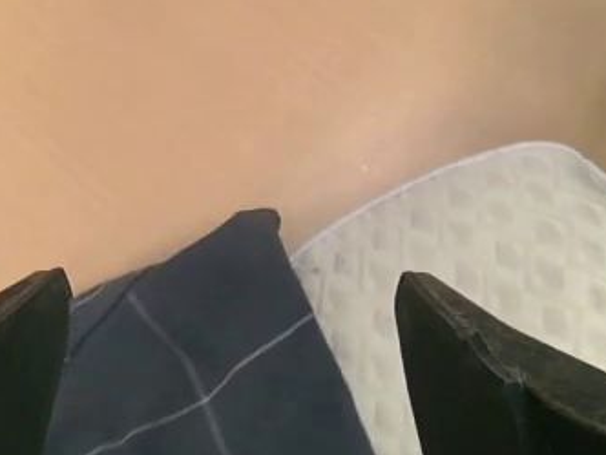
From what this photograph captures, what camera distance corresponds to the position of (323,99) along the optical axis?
12.90 inches

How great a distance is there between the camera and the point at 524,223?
251 millimetres

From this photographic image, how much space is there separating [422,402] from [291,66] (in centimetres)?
22.6

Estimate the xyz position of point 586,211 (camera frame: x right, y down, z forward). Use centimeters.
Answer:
(9.7, -0.6, 25.0)

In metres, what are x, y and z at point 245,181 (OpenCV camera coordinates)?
(-0.026, -0.021, 0.318)

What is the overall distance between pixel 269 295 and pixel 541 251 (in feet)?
0.313

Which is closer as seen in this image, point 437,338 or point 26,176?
point 437,338

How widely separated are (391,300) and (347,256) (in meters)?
0.023

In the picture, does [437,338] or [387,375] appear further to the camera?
[387,375]

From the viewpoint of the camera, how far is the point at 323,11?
0.335 metres

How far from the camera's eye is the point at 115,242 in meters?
0.310

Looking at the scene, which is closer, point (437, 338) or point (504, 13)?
point (437, 338)

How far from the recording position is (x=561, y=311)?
0.237m

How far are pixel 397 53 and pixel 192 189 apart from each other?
114mm

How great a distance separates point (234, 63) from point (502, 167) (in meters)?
0.134

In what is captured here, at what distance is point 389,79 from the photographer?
0.331m

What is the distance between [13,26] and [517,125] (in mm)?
239

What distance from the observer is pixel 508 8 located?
0.342m

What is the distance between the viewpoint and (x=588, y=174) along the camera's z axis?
0.260 m

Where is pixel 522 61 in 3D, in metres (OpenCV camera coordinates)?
(0.102, -0.078, 0.337)

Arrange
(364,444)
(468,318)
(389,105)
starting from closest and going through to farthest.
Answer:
(468,318), (364,444), (389,105)

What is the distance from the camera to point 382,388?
243 millimetres

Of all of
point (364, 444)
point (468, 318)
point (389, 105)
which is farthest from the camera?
point (389, 105)
